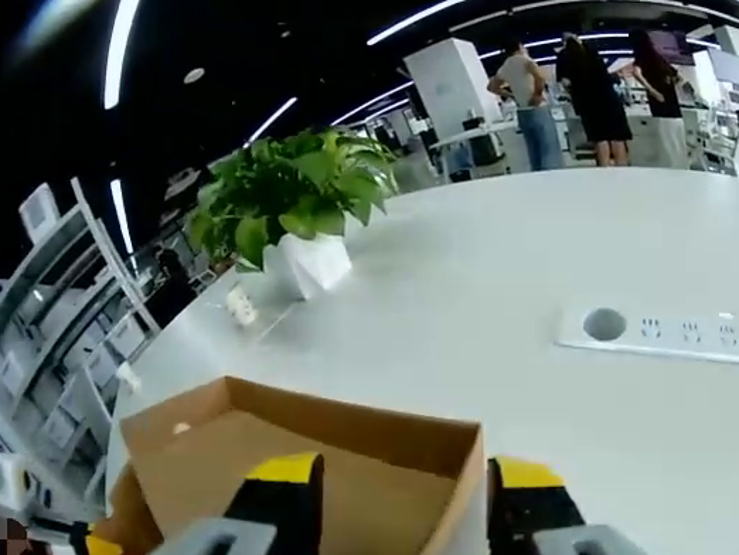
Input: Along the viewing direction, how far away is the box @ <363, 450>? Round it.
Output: 7 inches
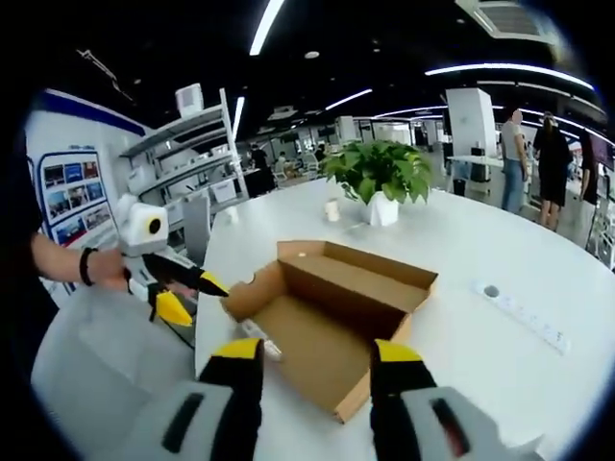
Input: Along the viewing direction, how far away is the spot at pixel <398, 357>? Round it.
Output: 3 inches
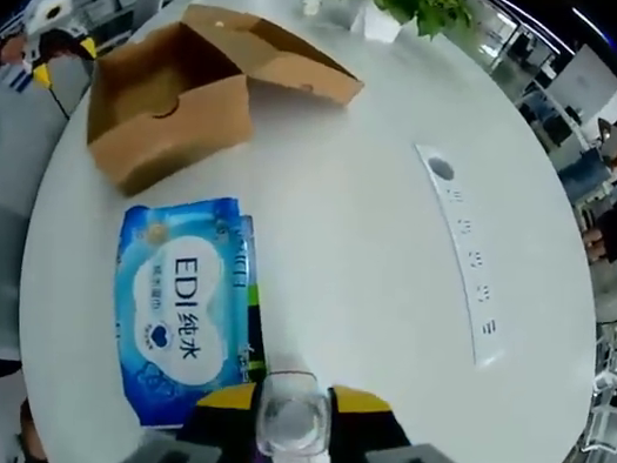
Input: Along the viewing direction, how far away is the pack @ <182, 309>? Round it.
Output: 6 inches
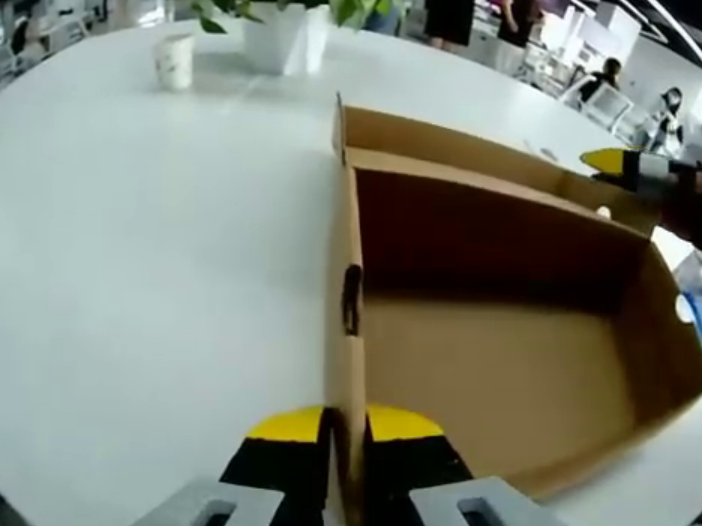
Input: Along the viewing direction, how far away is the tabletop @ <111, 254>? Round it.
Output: 8 inches
